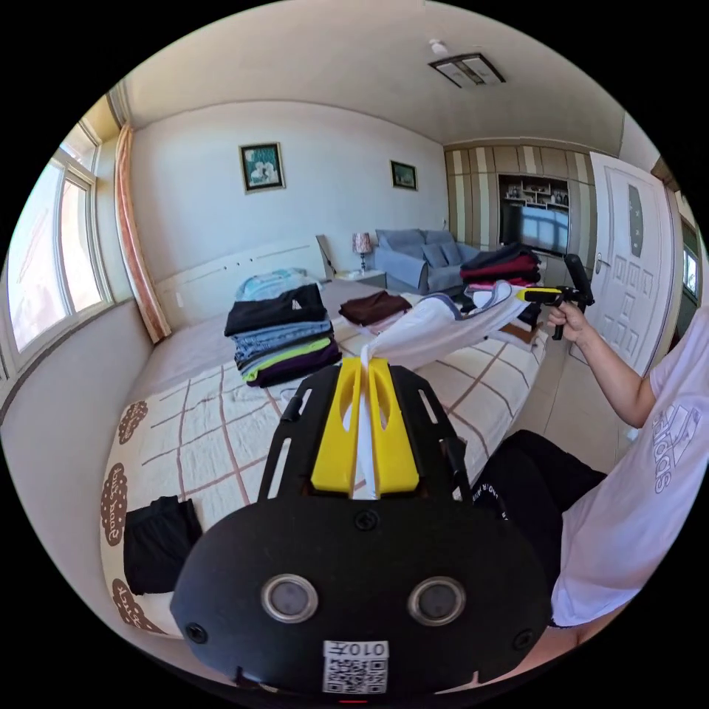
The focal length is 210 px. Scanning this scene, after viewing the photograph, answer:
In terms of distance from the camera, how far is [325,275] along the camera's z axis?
7.843ft

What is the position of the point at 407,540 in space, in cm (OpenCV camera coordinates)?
(1.3, 4.7, 4.1)

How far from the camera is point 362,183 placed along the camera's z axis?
2265 millimetres

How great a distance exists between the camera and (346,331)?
3.625 feet

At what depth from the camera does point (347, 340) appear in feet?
3.323

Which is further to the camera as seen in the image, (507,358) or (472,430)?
(507,358)

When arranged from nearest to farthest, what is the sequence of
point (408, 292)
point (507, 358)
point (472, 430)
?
point (472, 430), point (507, 358), point (408, 292)

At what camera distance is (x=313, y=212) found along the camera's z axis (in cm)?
213.8

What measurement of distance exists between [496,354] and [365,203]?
280.1 cm

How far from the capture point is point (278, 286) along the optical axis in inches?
72.75

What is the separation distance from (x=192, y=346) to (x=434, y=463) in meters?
1.748

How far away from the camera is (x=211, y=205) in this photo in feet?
4.842

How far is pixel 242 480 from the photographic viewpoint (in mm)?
440

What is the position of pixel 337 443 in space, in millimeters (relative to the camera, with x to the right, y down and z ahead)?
(-8, 31, 74)

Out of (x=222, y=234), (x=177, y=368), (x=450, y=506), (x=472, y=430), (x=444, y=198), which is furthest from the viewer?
(x=444, y=198)

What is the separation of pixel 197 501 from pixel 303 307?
2.304 feet

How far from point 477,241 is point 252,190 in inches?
154.76

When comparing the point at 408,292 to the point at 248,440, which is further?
the point at 408,292

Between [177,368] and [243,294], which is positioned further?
[243,294]

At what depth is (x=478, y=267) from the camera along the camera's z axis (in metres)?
0.767

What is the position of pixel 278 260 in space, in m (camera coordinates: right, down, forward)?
(-0.908, -1.156, 2.107)

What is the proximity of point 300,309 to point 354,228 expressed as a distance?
2.455 meters

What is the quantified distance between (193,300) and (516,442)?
2696mm
